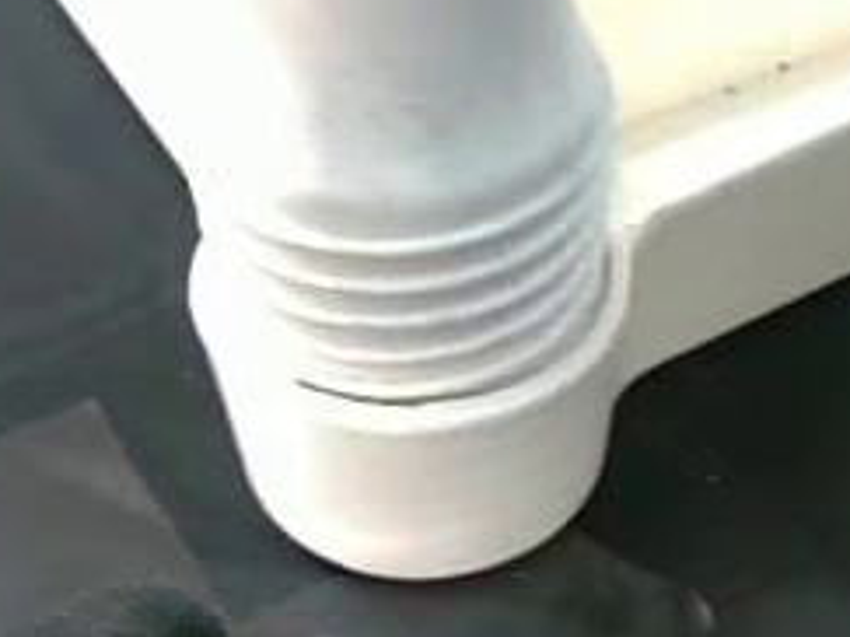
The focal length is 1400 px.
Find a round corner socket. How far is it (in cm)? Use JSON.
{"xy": [421, 491], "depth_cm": 16.4}
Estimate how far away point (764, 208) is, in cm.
19.0
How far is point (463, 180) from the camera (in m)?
0.135
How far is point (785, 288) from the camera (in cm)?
20.5
